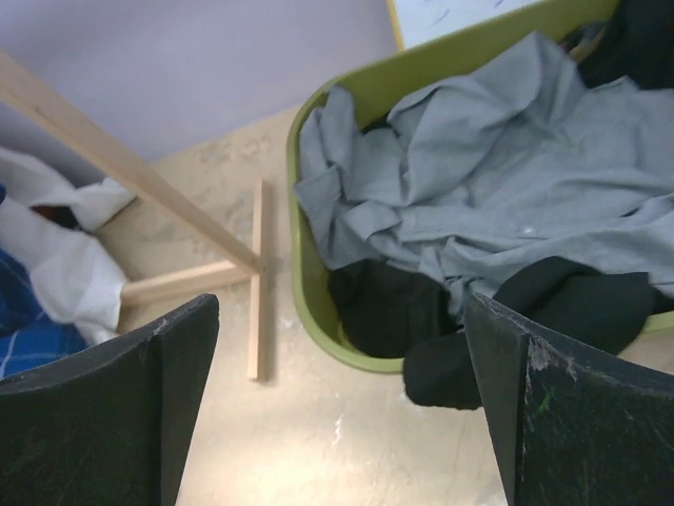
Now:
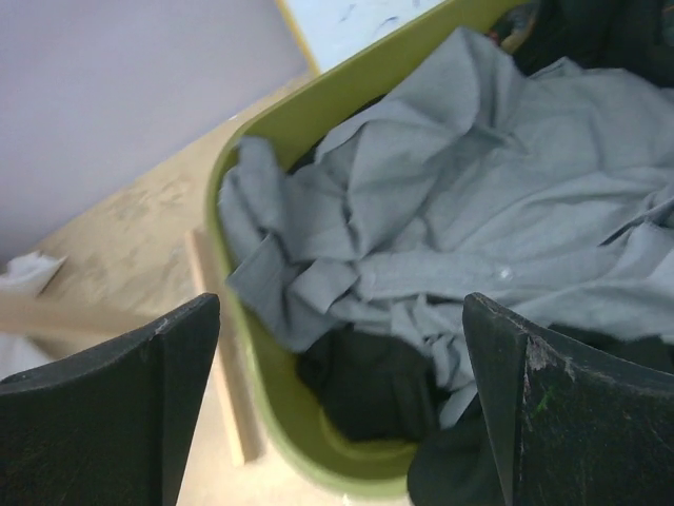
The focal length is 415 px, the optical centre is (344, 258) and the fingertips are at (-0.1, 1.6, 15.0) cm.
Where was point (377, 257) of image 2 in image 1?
[420, 208]
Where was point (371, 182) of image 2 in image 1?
[430, 140]
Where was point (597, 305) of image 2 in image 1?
[602, 251]
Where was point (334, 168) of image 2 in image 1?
[401, 132]
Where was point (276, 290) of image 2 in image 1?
[329, 211]
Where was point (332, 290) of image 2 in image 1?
[375, 224]
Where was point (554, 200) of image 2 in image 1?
[587, 184]
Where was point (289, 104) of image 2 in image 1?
[375, 69]
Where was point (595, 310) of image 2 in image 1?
[599, 256]
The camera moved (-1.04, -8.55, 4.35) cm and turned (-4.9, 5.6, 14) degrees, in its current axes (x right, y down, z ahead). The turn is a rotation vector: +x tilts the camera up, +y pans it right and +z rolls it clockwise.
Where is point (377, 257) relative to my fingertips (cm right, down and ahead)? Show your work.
Same point in image 1: (420, 208)
Lens distortion: small
Corrected for the turn = (420, 208) rotated by (4.9, -5.6, -14) degrees = (361, 160)
Shift in y = 160 − 257 = -97 px
Pixels from centre = 160 − 258 = -98 px
Depth = (focal length × move down − pixels from centre × move ahead) ÷ shift = (415 × (-8.55) − (-98) × 4.35) ÷ (-97) = (-3548.25 − (-426.3)) ÷ (-97) = -3121.95 ÷ (-97) = 32.2 cm
Right of the camera = (x − centre x) × depth ÷ focal length = (377 − 344) × 32.2 ÷ 415 = 2.6 cm
Down from the camera = (y − centre y) × depth ÷ focal length = (257 − 258) × 32.2 ÷ 415 = -0.1 cm
From the fingertips = (right, down, depth) − fingertips = (2.6, -0.1, 32.2) − (-0.1, 1.6, 15.0) = (2.7, -1.7, 17.2) cm
Between the fingers? no
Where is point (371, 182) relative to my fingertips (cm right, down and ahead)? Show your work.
Same point in image 1: (430, 140)
Lens distortion: small
Corrected for the turn = (430, 140) rotated by (4.9, -5.6, -14) degrees = (355, 90)
Shift in y = 90 − 182 = -92 px
Pixels from centre = 90 − 258 = -168 px
Depth = (focal length × move down − pixels from centre × move ahead) ÷ shift = (415 × (-8.55) − (-168) × 4.35) ÷ (-92) = (-3548.25 − (-730.8)) ÷ (-92) = -2817.45 ÷ (-92) = 30.6 cm
Right of the camera = (x − centre x) × depth ÷ focal length = (371 − 344) × 30.6 ÷ 415 = 2.0 cm
Down from the camera = (y − centre y) × depth ÷ focal length = (182 − 258) × 30.6 ÷ 415 = -5.6 cm
From the fingertips = (right, down, depth) − fingertips = (2.0, -5.6, 30.6) − (-0.1, 1.6, 15.0) = (2.1, -7.2, 15.6) cm
Between the fingers? no
